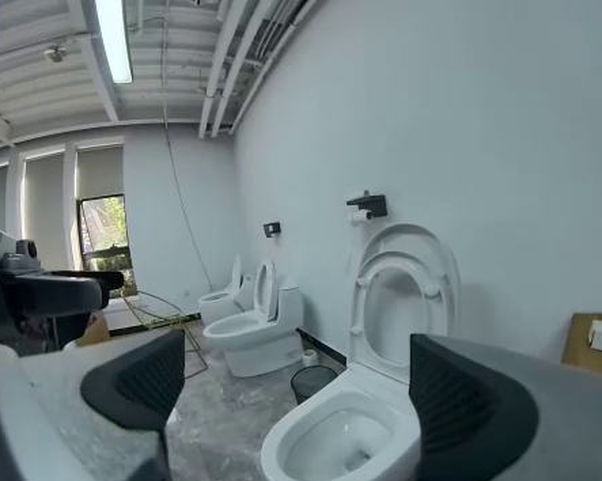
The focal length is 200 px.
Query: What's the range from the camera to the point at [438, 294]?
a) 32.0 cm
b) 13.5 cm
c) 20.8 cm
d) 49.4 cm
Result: d
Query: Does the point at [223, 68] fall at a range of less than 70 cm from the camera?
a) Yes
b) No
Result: b
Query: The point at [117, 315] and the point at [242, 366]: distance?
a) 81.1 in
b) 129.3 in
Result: a
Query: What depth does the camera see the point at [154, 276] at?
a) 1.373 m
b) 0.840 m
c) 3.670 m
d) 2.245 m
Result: d
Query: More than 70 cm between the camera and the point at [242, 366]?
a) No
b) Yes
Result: b
